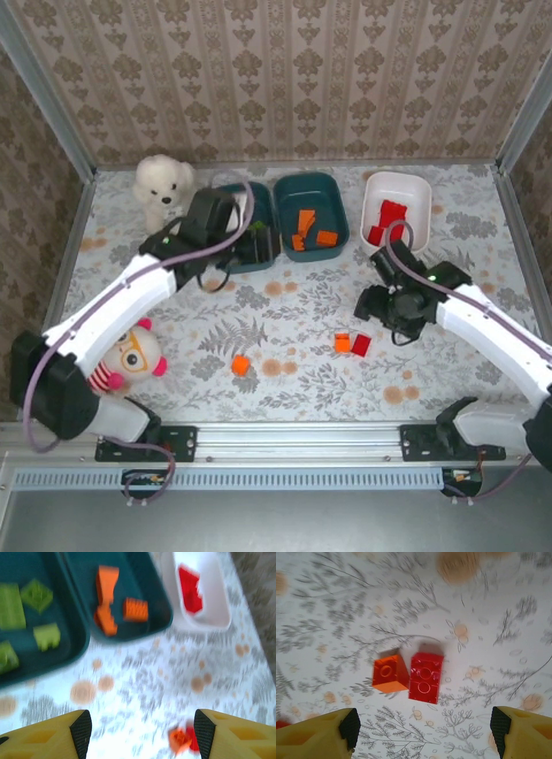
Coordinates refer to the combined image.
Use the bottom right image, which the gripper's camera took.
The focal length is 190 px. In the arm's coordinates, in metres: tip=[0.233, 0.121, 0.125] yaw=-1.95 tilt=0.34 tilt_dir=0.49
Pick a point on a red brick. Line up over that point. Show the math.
Red brick: pixel (425, 677)
Going straight down, the gripper lands at: (450, 655)
Offset right in the picture ≈ -0.022 m
Offset up in the picture ≈ -0.017 m
Picture right, in the arm's axes = (cos(yaw), sin(yaw)) = (cos(-1.95), sin(-1.95)) = (-0.370, -0.929)
Picture up, in the arm's axes = (-sin(yaw), cos(yaw)) = (0.929, -0.370)
Move = offset right * picture right + offset up * picture up = -0.022 * (-0.370, -0.929) + (-0.017) * (0.929, -0.370) = (-0.008, 0.027) m
Goal = tip + move = (0.233, 0.121) + (-0.008, 0.027) = (0.225, 0.148) m
Length of the move = sqrt((-0.008)^2 + 0.027^2) = 0.028 m
Lined up before the move (within 0.02 m)? 0.028 >= 0.02, so no
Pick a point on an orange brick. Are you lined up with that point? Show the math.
Orange brick: pixel (390, 673)
Going straight down, the gripper lands at: (450, 655)
Offset right in the picture ≈ -0.061 m
Offset up in the picture ≈ -0.016 m
Picture right, in the arm's axes = (cos(yaw), sin(yaw)) = (cos(-1.95), sin(-1.95)) = (-0.370, -0.929)
Picture up, in the arm's axes = (-sin(yaw), cos(yaw)) = (0.929, -0.370)
Move = offset right * picture right + offset up * picture up = -0.061 * (-0.370, -0.929) + (-0.016) * (0.929, -0.370) = (0.008, 0.063) m
Goal = tip + move = (0.233, 0.121) + (0.008, 0.063) = (0.241, 0.184) m
Length of the move = sqrt(0.008^2 + 0.063^2) = 0.064 m
Lined up (within 0.02 m)? 0.064 >= 0.02, so no
